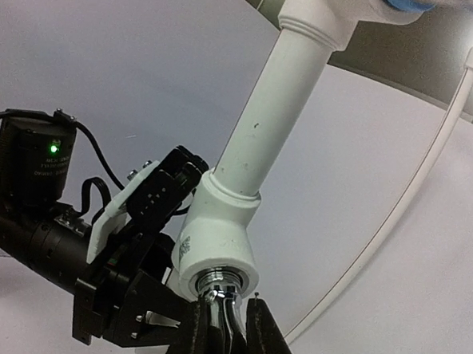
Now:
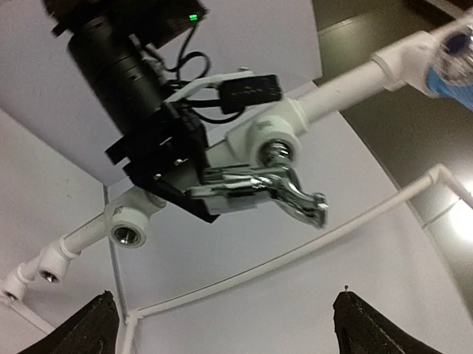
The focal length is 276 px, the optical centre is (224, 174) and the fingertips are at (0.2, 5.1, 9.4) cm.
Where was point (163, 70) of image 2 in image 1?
[77, 216]
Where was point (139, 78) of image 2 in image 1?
[58, 242]
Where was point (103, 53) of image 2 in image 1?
[16, 235]
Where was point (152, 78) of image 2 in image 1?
[70, 233]
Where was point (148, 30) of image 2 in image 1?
[31, 190]
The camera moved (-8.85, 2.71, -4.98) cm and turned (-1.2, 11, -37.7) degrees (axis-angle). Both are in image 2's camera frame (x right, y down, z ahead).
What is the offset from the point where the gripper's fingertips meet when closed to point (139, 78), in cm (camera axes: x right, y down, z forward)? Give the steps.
In image 1: (58, 242)
Lens distortion: too large to triangulate
Estimated depth ≈ 20.1 cm
Right of the camera ≈ -6.7 cm
Down from the camera ≈ -7.5 cm
From the fingertips = (right, down, depth) - fingertips = (-6.7, -7.5, 20.1) - (0.2, 5.1, 9.4) = (-6.9, -12.6, 10.7) cm
Would the fingertips close on that exact spot? no
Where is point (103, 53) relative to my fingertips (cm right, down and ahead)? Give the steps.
In image 1: (16, 235)
Lens distortion: too large to triangulate
Estimated depth ≈ 19.2 cm
Right of the camera ≈ -9.7 cm
Down from the camera ≈ -9.7 cm
From the fingertips = (right, down, depth) - fingertips = (-9.7, -9.7, 19.2) - (0.2, 5.1, 9.4) = (-9.9, -14.8, 9.8) cm
Would the fingertips close on that exact spot? no
